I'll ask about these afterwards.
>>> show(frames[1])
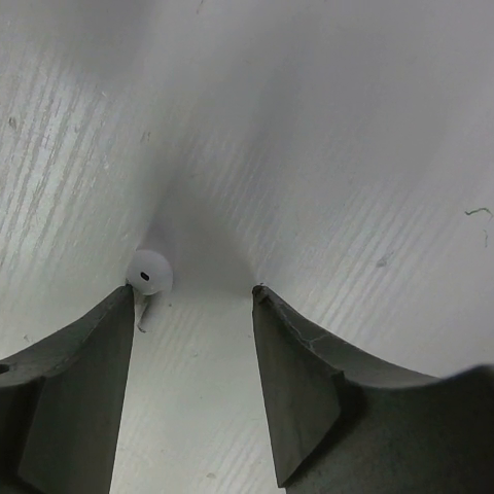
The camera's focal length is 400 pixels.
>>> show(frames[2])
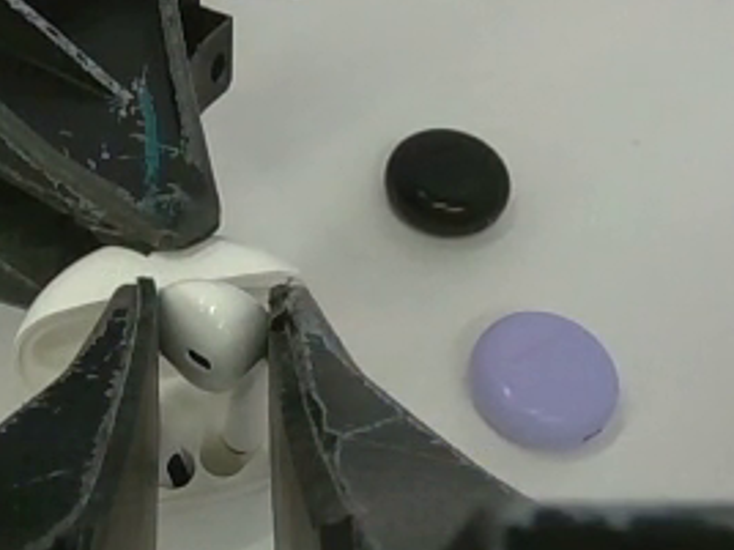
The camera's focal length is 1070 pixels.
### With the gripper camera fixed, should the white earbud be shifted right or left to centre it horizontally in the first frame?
Right.

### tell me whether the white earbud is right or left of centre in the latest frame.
Left.

